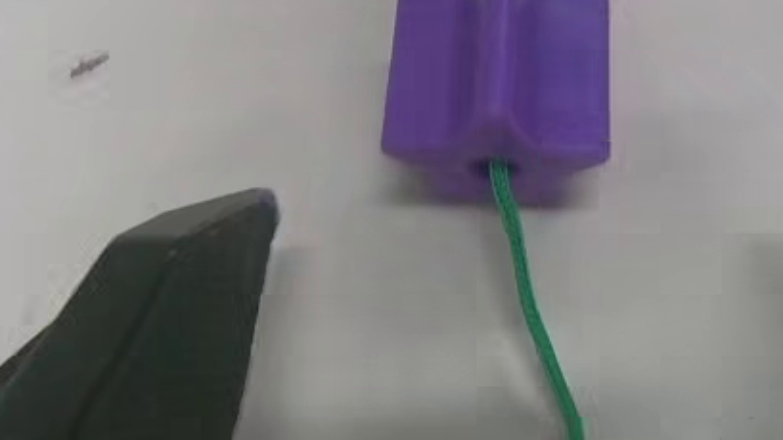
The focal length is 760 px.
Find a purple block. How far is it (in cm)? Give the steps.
Position in the image: (500, 54)
Endpoints: (390, 63), (608, 82)
Size in the image = sqrt((608 - 390)^2 + (82 - 63)^2) = 219 px
Actual size ≈ 3.2 cm
Depth = focal length * actual size / size in the image = 760 * 3.2 / 219 = 11.1 cm
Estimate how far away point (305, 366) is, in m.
0.11
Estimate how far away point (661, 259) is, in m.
0.12
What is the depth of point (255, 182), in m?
0.12
